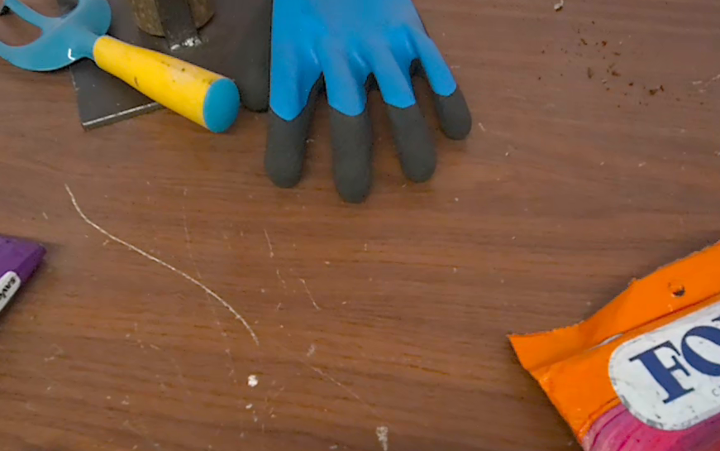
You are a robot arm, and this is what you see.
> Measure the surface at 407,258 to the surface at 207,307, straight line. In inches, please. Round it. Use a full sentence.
The estimated distance from the surface at 207,307 to the surface at 407,258 is 4in.
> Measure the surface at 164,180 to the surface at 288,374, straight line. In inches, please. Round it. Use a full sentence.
The estimated distance from the surface at 288,374 to the surface at 164,180 is 5in.
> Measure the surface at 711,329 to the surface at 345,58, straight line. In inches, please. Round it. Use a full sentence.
The estimated distance from the surface at 345,58 to the surface at 711,329 is 8in.
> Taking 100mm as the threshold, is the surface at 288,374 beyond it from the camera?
Yes.
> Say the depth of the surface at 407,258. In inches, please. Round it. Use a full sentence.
Looking through the camera, the surface at 407,258 is about 11in away.
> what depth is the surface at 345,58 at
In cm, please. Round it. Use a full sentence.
Seen from the camera, the surface at 345,58 lies at a depth of 32cm.
